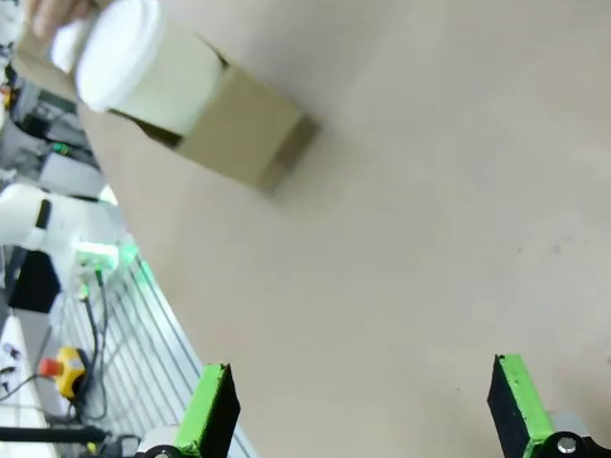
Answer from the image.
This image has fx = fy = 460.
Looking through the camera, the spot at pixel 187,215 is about 51.9cm away.
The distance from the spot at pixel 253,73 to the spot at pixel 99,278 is 54.0cm.
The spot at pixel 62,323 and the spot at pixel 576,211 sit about 107.6cm from each other.
